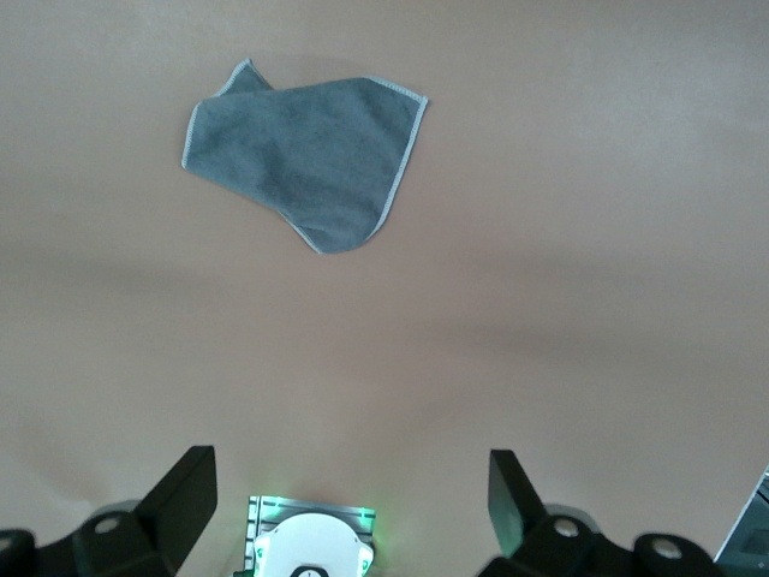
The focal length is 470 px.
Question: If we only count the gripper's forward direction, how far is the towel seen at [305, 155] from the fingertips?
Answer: 39.7 centimeters forward.

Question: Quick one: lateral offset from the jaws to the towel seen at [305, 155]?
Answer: 8.0 centimeters to the left.

